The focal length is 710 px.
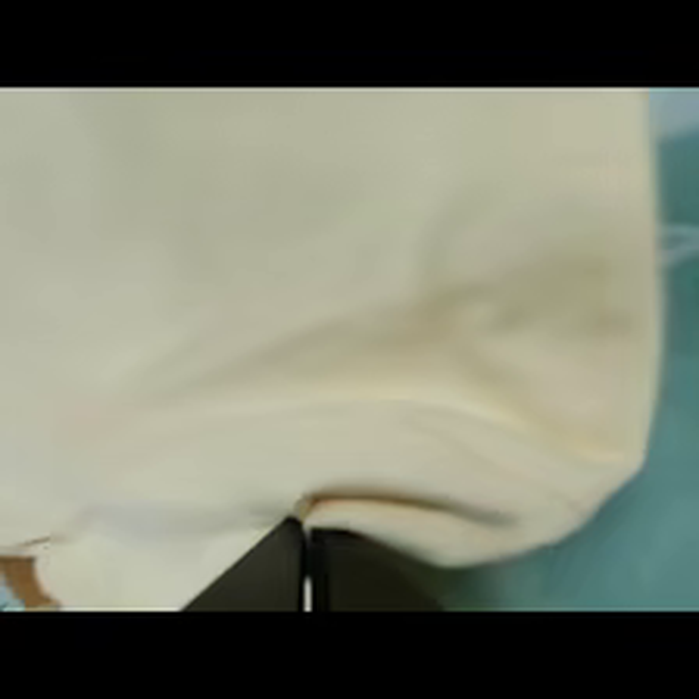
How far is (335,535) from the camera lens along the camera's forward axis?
17.3cm

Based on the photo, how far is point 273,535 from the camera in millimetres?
173

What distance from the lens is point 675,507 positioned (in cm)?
15.8

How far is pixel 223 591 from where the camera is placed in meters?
0.139

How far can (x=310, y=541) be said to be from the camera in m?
0.173

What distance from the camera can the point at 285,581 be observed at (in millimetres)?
145
